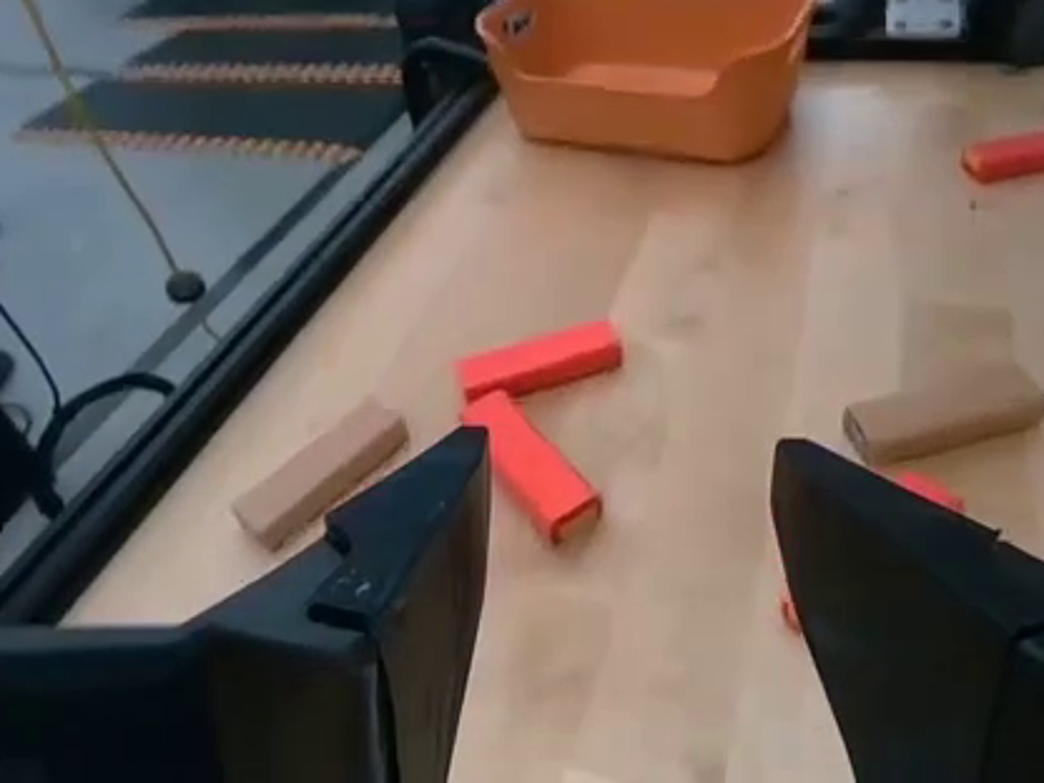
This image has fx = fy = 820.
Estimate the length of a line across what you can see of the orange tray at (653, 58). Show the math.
Actual size ≈ 19.7 cm
Opposite edges: (488, 62), (801, 62)
Size in pixels = 801 − 488 = 313 px
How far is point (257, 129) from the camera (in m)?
2.670
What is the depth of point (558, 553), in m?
0.309
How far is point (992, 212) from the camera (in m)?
0.444
